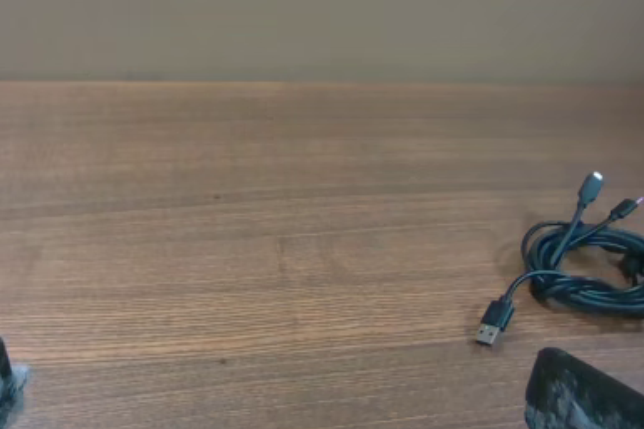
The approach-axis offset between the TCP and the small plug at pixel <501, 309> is 0.191m.
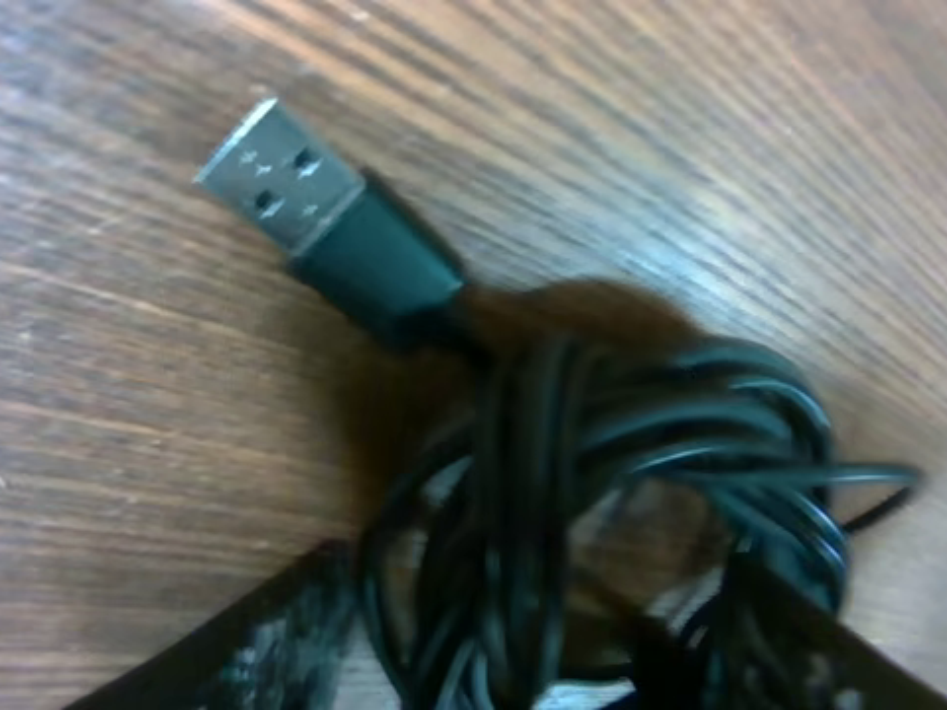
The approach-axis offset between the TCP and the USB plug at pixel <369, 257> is 0.005m.
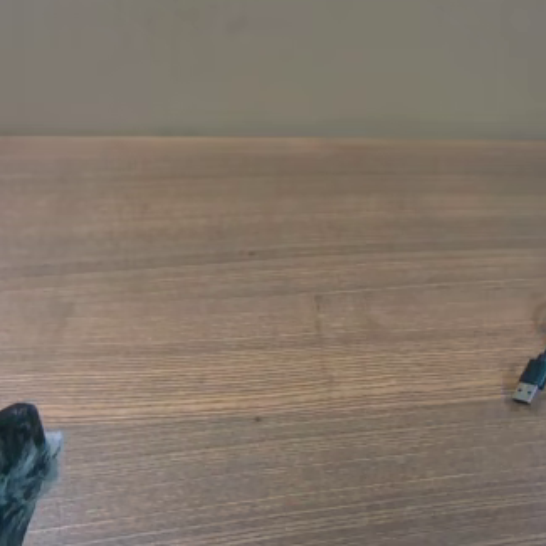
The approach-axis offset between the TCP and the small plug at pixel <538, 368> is 0.191m.
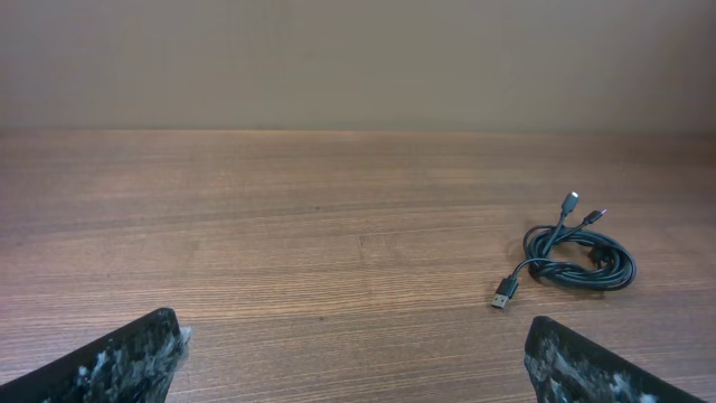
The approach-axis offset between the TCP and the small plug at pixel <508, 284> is 0.190m.
